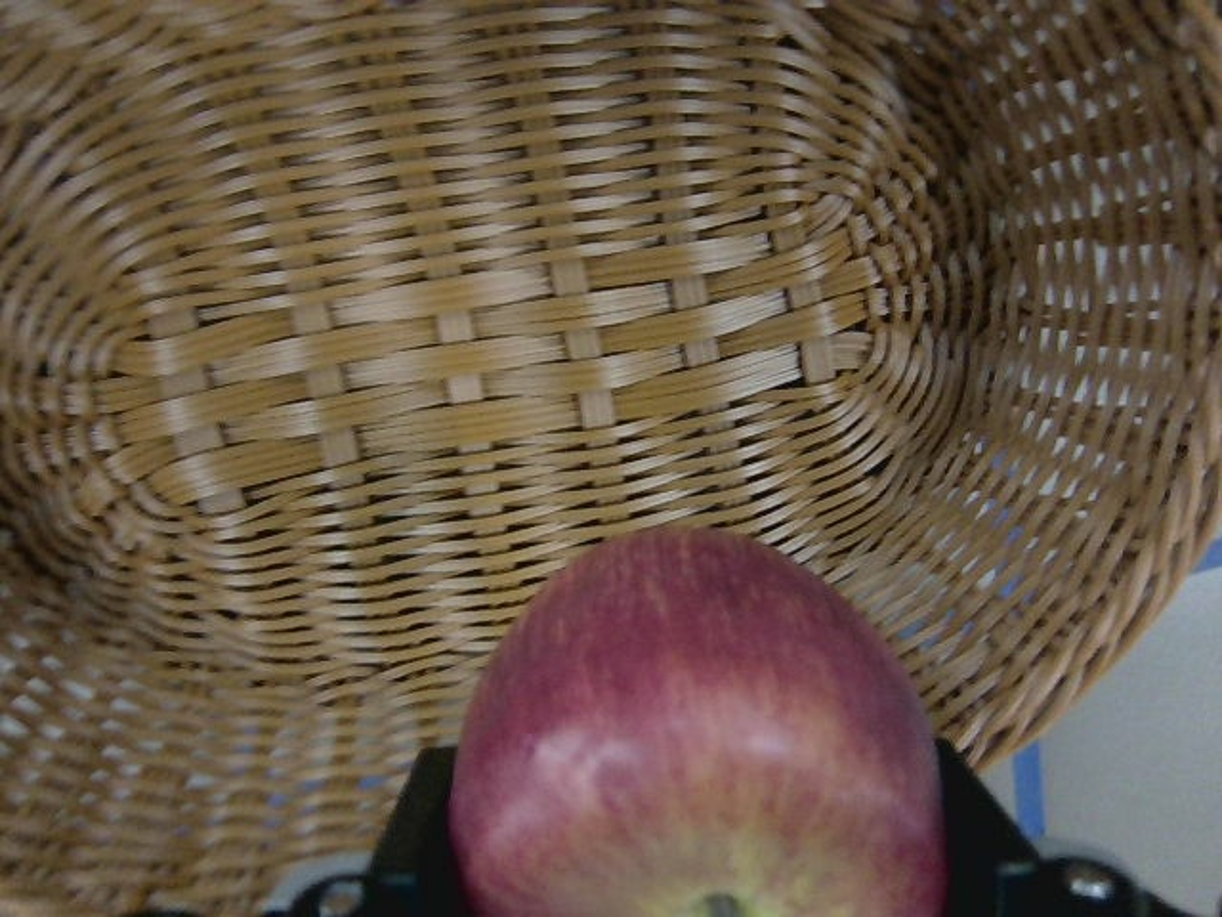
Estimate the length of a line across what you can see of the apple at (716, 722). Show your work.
Actual size ≈ 6.6 cm
Edges: (464, 722), (927, 722)
Size in pixels = 927 − 464 = 463 px
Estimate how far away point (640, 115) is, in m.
0.226
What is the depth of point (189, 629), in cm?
23.3
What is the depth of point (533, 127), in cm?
22.3
